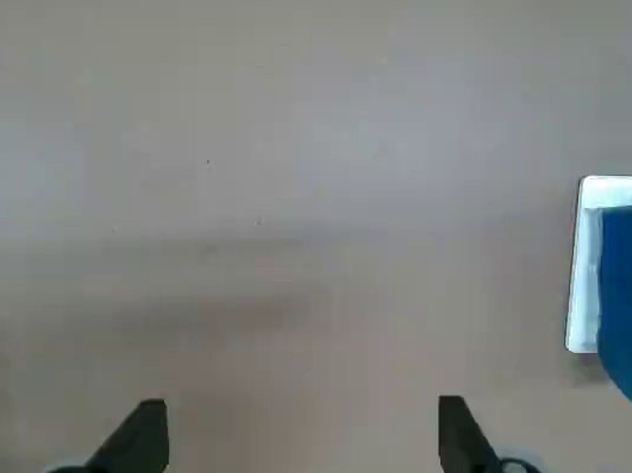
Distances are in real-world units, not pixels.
need distance pixel x=352, y=232 to pixel x=449, y=308
Reply in plain English. Measured in 3D, the distance from pixel x=352, y=232 to pixel x=449, y=308 is 16.5 centimeters.
Find the depth of pixel x=310, y=247. Reply in plain English. Looking through the camera, pixel x=310, y=247 is about 60.1 centimeters away.
From the camera, how far is pixel x=375, y=333? Reply in plain English. Pixel x=375, y=333 has a depth from the camera of 61.4 centimeters.
